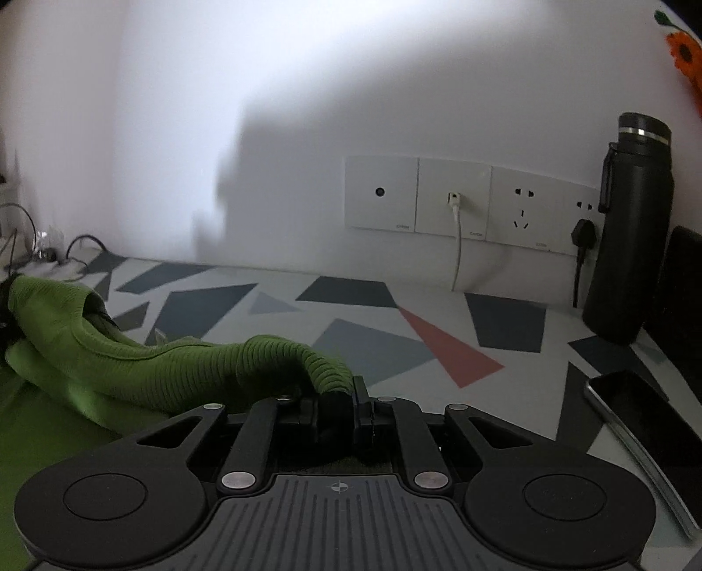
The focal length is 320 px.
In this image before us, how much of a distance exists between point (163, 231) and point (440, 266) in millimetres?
421

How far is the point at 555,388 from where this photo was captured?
211mm

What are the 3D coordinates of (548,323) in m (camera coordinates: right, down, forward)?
(0.232, 0.021, 0.302)

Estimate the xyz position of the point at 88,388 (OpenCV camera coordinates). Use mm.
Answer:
(-134, 46, 137)

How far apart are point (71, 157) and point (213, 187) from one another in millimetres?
410

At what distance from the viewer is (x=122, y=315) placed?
31.9 centimetres

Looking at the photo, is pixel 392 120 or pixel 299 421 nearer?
pixel 299 421

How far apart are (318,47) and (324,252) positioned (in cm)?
26.7

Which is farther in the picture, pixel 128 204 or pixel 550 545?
pixel 128 204

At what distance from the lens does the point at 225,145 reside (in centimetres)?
38.9

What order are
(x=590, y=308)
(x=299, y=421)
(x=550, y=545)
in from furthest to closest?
(x=590, y=308), (x=299, y=421), (x=550, y=545)

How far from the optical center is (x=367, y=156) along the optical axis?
0.352 metres

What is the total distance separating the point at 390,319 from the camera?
1.036ft

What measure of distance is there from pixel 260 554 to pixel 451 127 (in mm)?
389

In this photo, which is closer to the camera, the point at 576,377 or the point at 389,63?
the point at 576,377

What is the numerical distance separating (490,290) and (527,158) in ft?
0.550

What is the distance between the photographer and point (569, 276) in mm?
335

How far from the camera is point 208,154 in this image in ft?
1.312

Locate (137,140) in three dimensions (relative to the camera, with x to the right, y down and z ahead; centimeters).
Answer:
(-32.5, -26.8, 41.6)

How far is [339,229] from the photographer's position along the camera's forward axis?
39.7 centimetres

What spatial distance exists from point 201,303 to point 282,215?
15.3 centimetres

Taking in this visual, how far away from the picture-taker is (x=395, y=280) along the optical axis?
0.402 m

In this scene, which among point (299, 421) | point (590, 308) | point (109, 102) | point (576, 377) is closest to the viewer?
point (299, 421)
